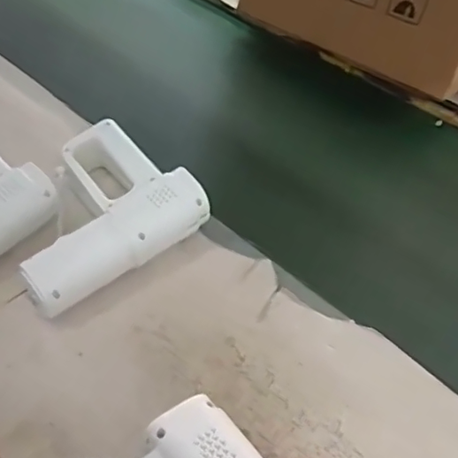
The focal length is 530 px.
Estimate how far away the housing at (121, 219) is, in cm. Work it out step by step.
Opposite edges: (22, 277), (191, 173)
True span ≈ 22.5 cm
Span in pixels = √((191 − 22)² + (277 − 173)²) = 198 px
Depth = focal length × true span / span in pixels = 530 × 22.5 / 198 = 60.2 cm
